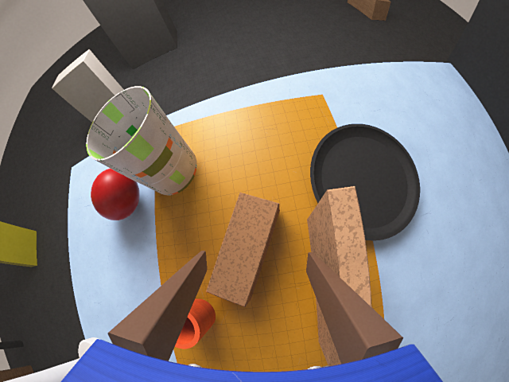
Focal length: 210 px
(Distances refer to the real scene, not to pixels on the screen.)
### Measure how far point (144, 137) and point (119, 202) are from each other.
Approx. 102 mm

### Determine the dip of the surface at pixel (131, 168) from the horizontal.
Approx. 88 degrees

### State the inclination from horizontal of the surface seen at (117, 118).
Approx. 88 degrees

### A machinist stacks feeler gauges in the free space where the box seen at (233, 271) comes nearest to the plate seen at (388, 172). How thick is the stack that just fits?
Approx. 39 mm

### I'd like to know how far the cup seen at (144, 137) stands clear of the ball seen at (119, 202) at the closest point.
Approx. 8 mm

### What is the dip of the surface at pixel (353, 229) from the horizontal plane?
Approx. 0 degrees

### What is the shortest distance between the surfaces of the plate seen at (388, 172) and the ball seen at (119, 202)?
Approx. 202 mm

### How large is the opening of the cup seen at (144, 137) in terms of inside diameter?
Approx. 75 mm

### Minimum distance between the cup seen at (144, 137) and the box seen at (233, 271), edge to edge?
Approx. 72 mm

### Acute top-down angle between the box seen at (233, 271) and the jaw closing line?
Approx. 73 degrees

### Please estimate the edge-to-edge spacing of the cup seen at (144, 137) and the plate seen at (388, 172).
Approx. 135 mm

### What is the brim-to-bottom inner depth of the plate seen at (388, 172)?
Approx. 9 mm

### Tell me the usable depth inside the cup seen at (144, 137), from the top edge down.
Approx. 108 mm

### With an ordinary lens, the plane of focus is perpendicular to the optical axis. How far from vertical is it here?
Approx. 71 degrees

